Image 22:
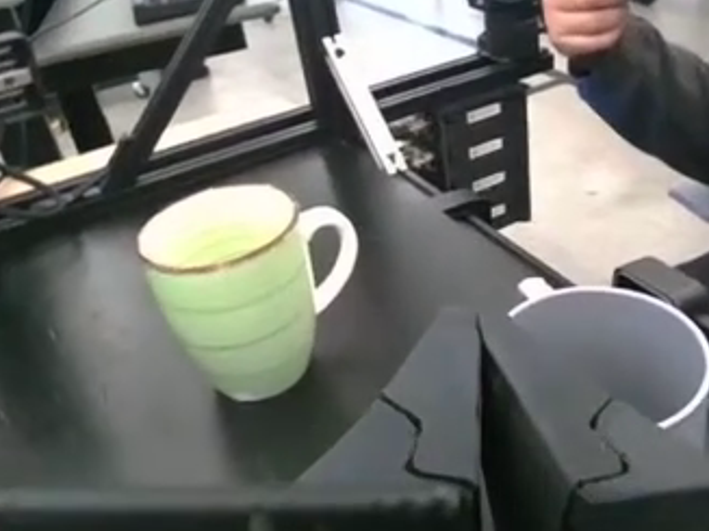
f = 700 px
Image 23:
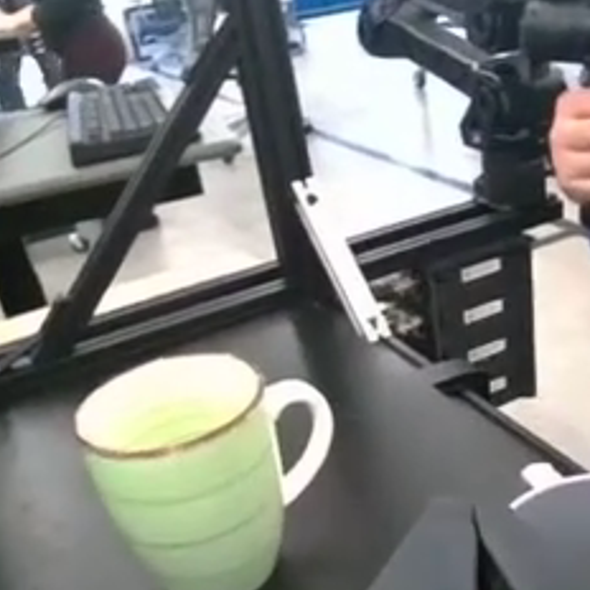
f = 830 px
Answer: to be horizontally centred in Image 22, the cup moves right.
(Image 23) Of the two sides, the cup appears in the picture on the left.
